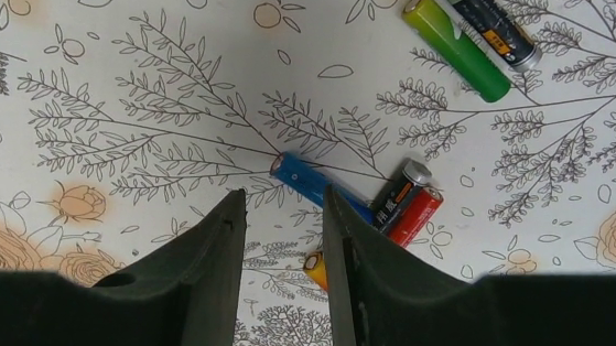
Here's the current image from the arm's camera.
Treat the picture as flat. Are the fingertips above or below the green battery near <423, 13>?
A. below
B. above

A.

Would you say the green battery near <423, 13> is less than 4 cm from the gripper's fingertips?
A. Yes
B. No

B.

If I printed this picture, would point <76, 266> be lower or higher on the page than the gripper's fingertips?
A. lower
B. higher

A.

